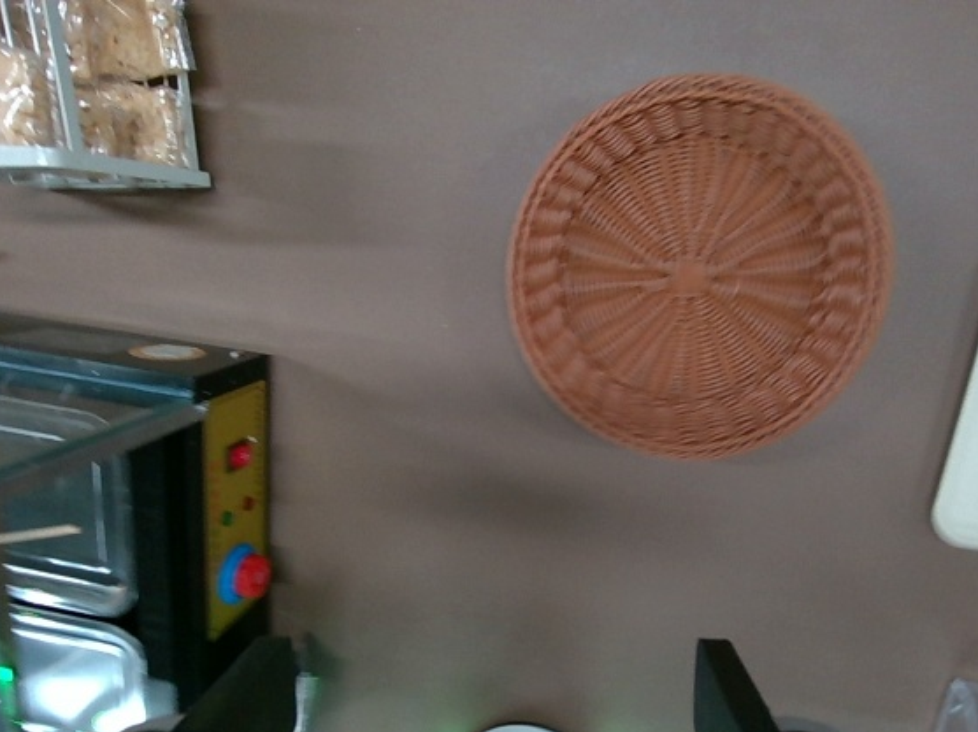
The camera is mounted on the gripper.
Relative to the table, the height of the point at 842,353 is 5.1 centimeters.
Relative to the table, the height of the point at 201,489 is 11.6 centimeters.
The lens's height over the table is 60.9 centimeters.
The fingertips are 46.9 centimeters off the table.
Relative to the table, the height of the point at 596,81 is 0.0 centimeters.
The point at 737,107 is 4.9 centimeters above the table.
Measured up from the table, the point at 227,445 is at 7.9 centimeters.
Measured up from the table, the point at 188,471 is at 12.5 centimeters.
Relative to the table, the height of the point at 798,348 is 2.1 centimeters.
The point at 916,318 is 0.0 centimeters above the table.
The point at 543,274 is 3.1 centimeters above the table.
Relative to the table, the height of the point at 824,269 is 1.9 centimeters.
